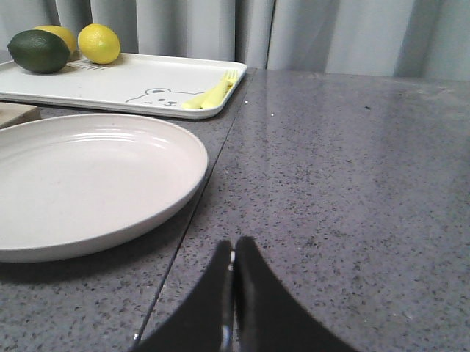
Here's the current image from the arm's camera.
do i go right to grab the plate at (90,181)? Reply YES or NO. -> NO
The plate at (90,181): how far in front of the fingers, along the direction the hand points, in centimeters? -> Approximately 16.6 centimeters
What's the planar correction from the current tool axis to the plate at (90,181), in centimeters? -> 11.6 centimeters to the left, 4.0 centimeters down
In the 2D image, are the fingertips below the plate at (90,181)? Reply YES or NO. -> YES
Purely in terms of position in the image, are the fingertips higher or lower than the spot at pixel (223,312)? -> Higher
